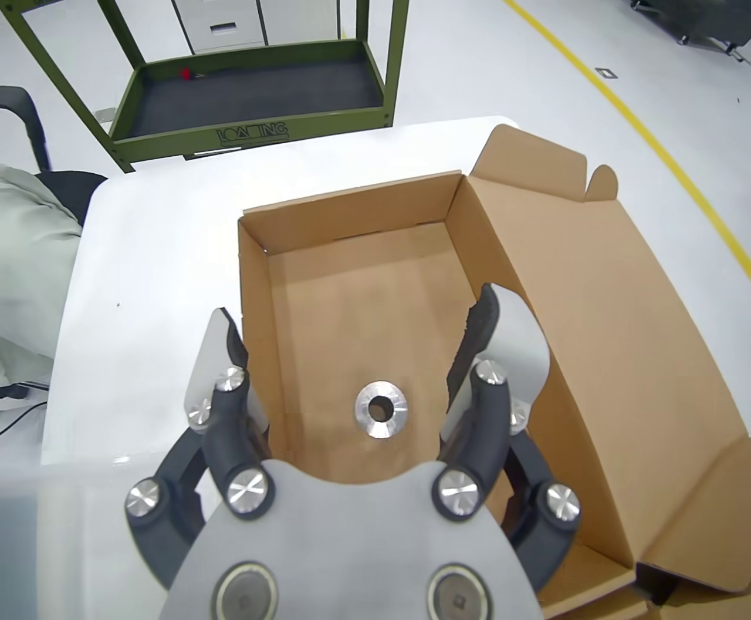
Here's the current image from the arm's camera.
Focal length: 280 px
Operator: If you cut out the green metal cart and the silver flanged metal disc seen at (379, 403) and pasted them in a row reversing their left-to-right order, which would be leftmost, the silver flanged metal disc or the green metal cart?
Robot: the silver flanged metal disc
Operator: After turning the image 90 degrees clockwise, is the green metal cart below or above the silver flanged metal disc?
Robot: above
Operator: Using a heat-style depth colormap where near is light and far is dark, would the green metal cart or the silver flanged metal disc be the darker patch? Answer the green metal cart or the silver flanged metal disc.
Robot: the green metal cart
